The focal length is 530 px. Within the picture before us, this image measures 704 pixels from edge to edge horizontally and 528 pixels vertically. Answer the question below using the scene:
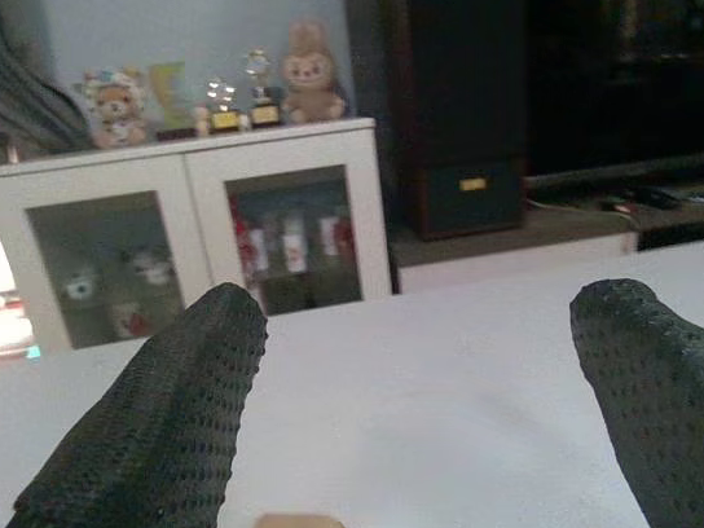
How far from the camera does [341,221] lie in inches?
41.79

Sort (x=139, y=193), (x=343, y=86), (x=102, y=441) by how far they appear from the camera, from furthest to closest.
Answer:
(x=343, y=86), (x=139, y=193), (x=102, y=441)

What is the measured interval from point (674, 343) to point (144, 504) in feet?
0.231

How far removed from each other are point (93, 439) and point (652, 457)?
0.075 m

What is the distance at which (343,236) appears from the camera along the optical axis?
107.5 cm

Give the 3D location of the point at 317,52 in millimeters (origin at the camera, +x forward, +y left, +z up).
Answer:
(1155, 74, 458)

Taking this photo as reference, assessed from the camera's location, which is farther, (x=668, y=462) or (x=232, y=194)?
(x=232, y=194)

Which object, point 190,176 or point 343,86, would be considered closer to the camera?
point 190,176

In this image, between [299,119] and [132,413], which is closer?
[132,413]

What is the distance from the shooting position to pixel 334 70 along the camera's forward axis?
117.3 cm

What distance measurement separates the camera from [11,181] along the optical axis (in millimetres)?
926

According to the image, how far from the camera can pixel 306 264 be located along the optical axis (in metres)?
1.067

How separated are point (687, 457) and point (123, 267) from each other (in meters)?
1.081

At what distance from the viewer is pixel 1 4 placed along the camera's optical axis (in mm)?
1088

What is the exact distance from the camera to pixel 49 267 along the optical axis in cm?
98.5

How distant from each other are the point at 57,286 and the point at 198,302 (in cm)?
104.6

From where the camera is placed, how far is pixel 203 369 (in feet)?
0.246

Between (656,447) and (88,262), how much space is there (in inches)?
43.35

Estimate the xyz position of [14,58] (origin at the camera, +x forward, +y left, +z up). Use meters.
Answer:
(1.088, 0.673, 0.410)

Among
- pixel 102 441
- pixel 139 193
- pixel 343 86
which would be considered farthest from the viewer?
pixel 343 86

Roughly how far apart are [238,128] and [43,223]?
1.385 ft

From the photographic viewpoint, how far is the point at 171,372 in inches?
2.77

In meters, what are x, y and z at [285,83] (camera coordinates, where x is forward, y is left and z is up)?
(1.185, 0.147, 0.400)
